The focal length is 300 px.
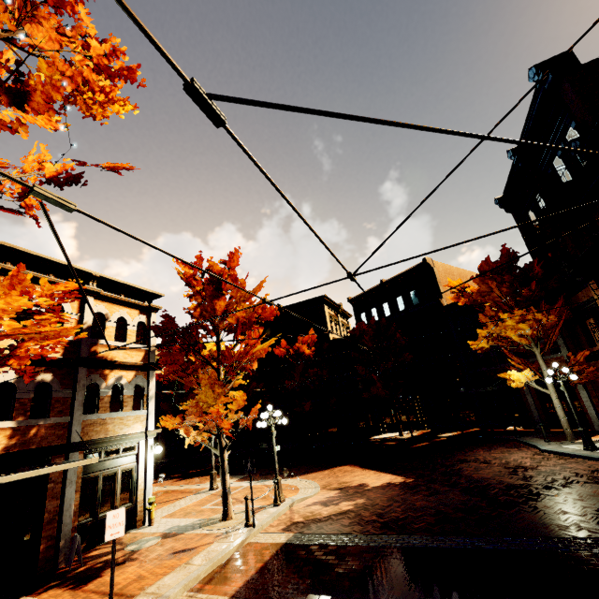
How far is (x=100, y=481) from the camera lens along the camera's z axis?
35.3 feet

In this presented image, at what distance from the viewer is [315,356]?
30.0 metres

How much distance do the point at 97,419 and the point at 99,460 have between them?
4.66 feet

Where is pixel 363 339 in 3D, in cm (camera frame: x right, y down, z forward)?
(568, 352, 2653)

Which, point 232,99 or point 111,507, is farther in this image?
point 111,507

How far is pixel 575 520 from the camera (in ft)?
24.1

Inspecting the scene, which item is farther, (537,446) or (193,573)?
(537,446)

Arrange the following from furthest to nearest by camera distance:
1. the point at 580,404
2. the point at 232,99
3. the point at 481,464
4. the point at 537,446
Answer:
the point at 580,404 > the point at 537,446 > the point at 481,464 > the point at 232,99

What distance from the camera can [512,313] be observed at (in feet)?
56.3

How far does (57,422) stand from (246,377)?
22168mm

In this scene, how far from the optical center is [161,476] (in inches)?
933

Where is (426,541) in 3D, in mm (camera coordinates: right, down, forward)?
(3151, 6011, 7441)

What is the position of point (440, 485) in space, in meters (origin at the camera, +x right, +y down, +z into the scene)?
(5.43, 7.17, 11.55)

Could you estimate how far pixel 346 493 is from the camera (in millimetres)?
12273

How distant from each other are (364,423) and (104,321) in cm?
2573

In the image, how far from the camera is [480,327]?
22672 millimetres

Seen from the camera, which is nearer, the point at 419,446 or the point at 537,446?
the point at 537,446

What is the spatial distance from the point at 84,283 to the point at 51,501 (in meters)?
7.51

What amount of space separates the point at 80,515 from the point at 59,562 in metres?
1.31

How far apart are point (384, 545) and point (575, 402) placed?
1711cm

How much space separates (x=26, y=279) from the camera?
15.3 ft

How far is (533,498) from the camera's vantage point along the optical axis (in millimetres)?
9023

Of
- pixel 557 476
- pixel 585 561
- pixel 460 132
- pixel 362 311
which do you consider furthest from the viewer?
pixel 362 311
